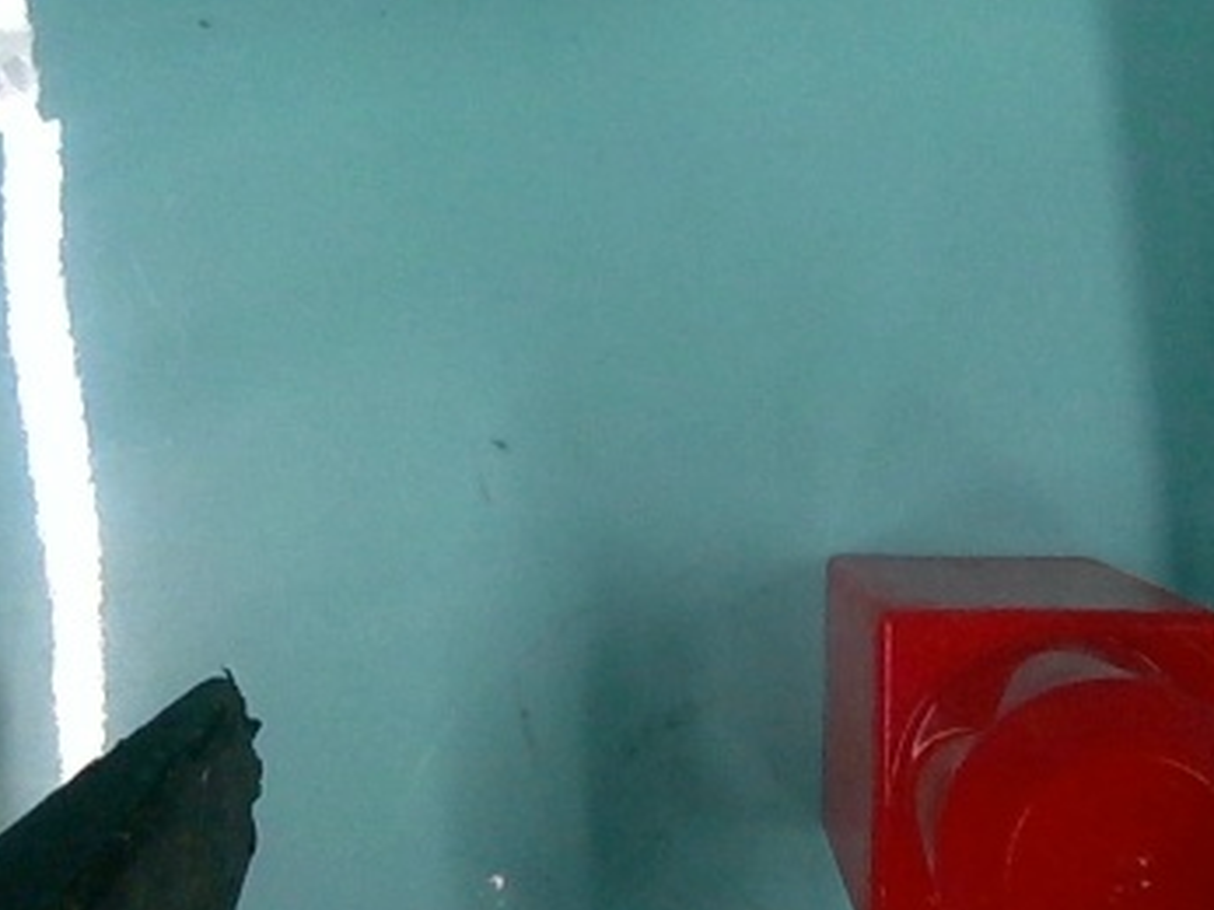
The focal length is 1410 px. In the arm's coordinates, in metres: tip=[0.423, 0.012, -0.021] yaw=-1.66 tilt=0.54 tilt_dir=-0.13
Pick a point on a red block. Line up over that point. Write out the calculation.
Red block: at (1040, 757)
Going straight down, the gripper lands at: (783, 632)
Gap right in the image ≈ 0.015 m
Gap up in the image ≈ -0.001 m
Image right, in the arm's axes = (cos(yaw), sin(yaw)) = (cos(-1.66), sin(-1.66)) = (-0.089, -0.996)
Image up, in the arm's axes = (-sin(yaw), cos(yaw)) = (0.996, -0.089)
Move = gap right × image right + gap up × image up = 0.015 × (-0.089, -0.996) + (-0.001) × (0.996, -0.089) = (-0.002, -0.015) m
Goal = tip + move = (0.423, 0.012) + (-0.002, -0.015) = (0.421, -0.003) m
Distance to move = √((-0.002)² + (-0.015)²) = 0.015 m
Lined up already (within 0.02 m)? 0.015 < 0.02, so yes
